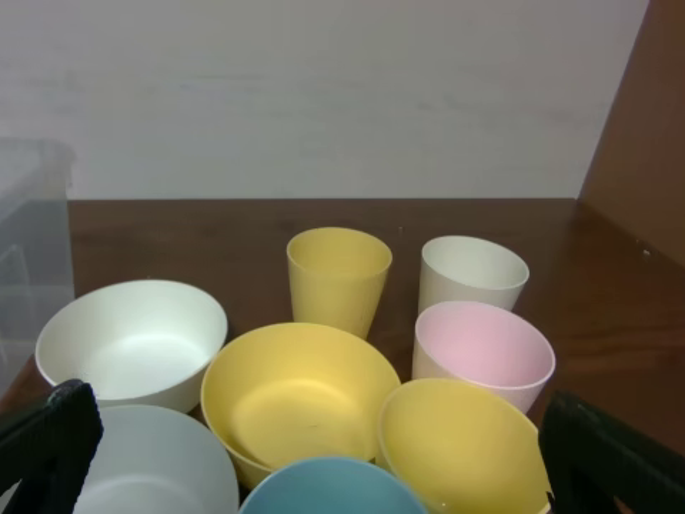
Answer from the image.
Q: If the pink cup at (x=480, y=344) is nudged a bit to the left in the camera view, does the horizontal gap between it and the light blue cup at (x=324, y=484) shrink?
A: yes
Q: Dragging the pink cup at (x=480, y=344) to the left in the image: away from the centre or toward the centre?
A: toward the centre
Q: If the white bowl at (x=134, y=340) slid sideways at a constant speed, which way, right or left, would get it out of the photo sooner?
A: left
